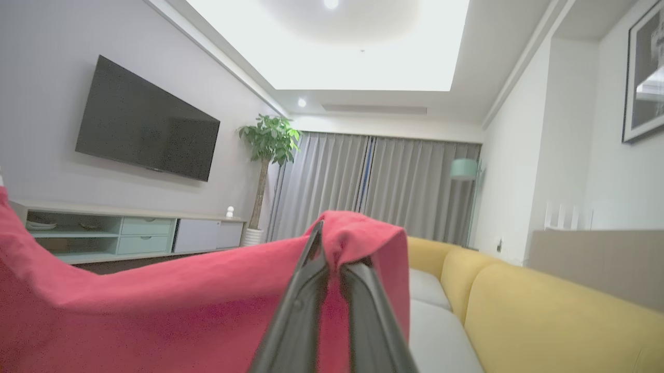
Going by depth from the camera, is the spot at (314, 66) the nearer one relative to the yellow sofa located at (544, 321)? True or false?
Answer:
False.
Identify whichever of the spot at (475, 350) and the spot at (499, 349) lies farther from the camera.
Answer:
The spot at (475, 350).
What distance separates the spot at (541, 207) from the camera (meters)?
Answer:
Around 1.50 m.
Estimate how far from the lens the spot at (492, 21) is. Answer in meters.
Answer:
Around 1.84 m.
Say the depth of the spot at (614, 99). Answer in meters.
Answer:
Around 1.30 m.
